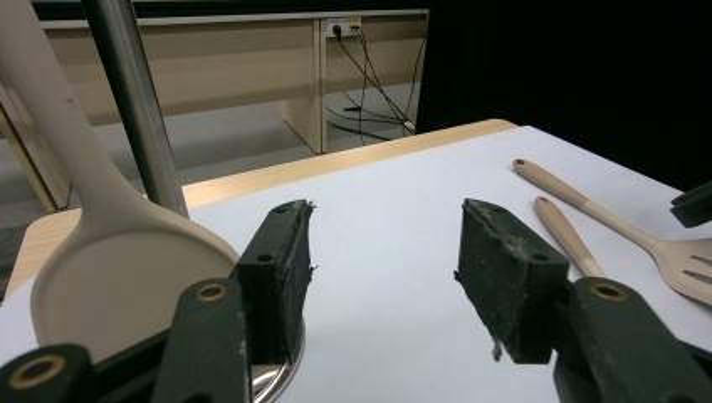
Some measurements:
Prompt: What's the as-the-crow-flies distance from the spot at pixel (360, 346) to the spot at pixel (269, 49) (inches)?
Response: About 61.9 in

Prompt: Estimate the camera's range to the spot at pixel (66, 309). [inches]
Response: About 5.7 in

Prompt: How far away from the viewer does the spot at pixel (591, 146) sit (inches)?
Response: About 45.6 in

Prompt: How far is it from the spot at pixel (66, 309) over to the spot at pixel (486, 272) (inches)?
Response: About 6.3 in

